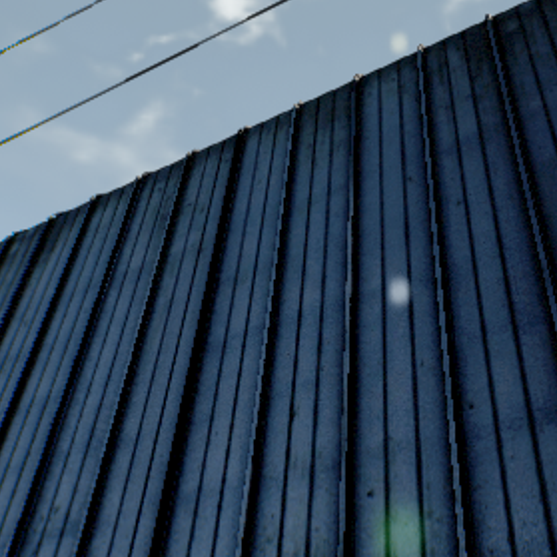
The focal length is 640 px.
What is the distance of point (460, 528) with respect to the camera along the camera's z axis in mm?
6941

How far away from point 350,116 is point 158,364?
17.7 ft

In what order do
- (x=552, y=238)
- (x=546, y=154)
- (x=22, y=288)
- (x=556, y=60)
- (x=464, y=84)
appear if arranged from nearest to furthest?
(x=552, y=238) < (x=546, y=154) < (x=556, y=60) < (x=464, y=84) < (x=22, y=288)

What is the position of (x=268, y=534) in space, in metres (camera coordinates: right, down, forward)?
(-0.02, 2.96, 8.58)

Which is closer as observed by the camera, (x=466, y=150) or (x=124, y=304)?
(x=466, y=150)

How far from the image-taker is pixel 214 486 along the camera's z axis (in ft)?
31.1

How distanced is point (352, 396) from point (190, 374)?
119 inches

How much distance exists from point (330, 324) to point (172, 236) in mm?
4933

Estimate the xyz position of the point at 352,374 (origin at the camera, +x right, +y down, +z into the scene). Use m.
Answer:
(1.03, 1.22, 8.86)

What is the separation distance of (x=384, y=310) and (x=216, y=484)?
3.15 m

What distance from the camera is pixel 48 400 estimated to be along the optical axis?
42.4 feet

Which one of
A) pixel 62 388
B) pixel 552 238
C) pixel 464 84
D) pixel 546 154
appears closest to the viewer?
pixel 552 238

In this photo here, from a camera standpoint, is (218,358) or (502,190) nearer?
(502,190)

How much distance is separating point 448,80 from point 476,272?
4.06 meters

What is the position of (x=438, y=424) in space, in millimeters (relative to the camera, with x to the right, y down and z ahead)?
(1906, 1668, 7747)

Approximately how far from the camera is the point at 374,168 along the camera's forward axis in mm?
10636

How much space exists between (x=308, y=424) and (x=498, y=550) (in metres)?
2.98

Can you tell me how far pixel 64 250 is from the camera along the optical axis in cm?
1571

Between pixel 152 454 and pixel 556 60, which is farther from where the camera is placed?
pixel 152 454

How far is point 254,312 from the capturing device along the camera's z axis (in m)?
10.7

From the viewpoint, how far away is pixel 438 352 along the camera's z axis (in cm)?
818

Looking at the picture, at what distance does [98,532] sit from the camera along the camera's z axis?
10448 mm

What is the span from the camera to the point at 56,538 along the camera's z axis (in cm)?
1094
